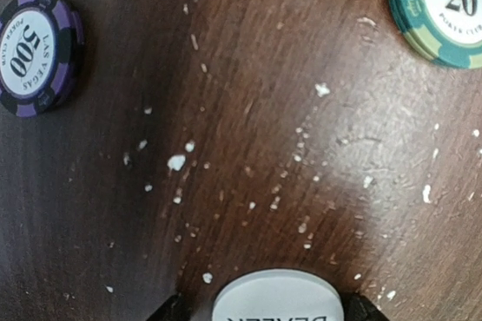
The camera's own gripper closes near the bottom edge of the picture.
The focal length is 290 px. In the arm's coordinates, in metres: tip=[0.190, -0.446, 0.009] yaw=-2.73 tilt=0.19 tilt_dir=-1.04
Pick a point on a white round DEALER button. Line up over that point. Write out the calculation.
White round DEALER button: pixel (277, 314)
Where the gripper would land: (267, 311)
Error right in the image: about 0.003 m
Error up in the image: about 0.000 m
Image right, in the arm's axes = (cos(yaw), sin(yaw)) = (cos(-2.73), sin(-2.73)) = (-0.916, -0.400)
Image up, in the arm's axes = (-sin(yaw), cos(yaw)) = (0.400, -0.916)
Move = error right * image right + error up * image up = 0.003 * (-0.916, -0.400) + 0.000 * (0.400, -0.916) = (-0.003, -0.001) m
Goal = tip + move = (0.190, -0.446) + (-0.003, -0.001) = (0.187, -0.447) m
Length of the move = sqrt((-0.003)^2 + (-0.001)^2) = 0.003 m
Lined up already (within 0.02 m)? 0.003 < 0.02, so yes
